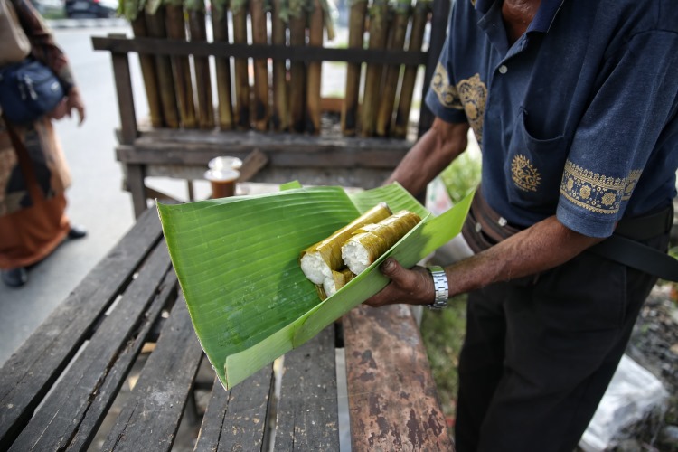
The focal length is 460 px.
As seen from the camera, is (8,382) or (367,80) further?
(367,80)

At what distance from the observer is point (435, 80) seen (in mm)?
1925

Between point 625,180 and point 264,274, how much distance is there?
1.06 metres

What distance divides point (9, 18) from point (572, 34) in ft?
11.5

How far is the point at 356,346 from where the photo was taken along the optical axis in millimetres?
1686

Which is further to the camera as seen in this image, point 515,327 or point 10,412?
point 515,327

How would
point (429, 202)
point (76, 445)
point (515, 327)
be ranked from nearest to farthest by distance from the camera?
point (76, 445)
point (515, 327)
point (429, 202)

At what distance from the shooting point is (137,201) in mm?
3541

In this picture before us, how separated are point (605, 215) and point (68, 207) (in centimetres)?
535

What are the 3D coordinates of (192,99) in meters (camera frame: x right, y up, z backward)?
(-1.12, 0.96, -3.48)

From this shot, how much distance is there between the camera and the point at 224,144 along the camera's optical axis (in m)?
3.37

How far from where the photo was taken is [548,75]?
136 cm

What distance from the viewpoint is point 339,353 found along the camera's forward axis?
311 centimetres

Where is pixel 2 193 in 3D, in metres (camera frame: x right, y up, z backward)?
(-2.51, 0.24, -3.39)

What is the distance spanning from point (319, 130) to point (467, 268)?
2.34 m

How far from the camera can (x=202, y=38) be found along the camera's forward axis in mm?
3230

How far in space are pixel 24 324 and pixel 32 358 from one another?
7.40ft

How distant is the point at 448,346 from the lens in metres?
3.45

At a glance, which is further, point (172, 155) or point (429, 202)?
point (429, 202)

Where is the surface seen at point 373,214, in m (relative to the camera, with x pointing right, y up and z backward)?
(0.12, 0.04, -1.56)

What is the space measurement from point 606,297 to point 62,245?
177 inches

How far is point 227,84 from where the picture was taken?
3.41m

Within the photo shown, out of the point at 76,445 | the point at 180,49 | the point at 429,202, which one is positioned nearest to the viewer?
the point at 76,445
